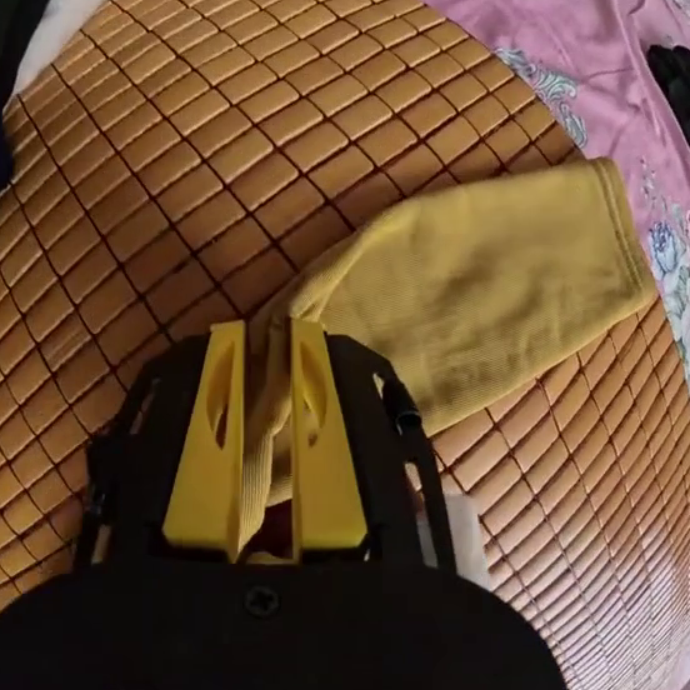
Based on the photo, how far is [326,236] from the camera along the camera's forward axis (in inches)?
8.10

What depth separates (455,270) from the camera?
19.3 cm

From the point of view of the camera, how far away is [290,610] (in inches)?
1.75

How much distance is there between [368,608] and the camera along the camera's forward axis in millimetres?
47

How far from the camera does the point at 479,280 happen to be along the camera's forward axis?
0.195 meters

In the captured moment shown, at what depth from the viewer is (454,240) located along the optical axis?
19.3 cm

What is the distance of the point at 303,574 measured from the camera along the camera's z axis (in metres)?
0.050

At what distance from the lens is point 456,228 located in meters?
0.192

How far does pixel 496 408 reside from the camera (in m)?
0.214
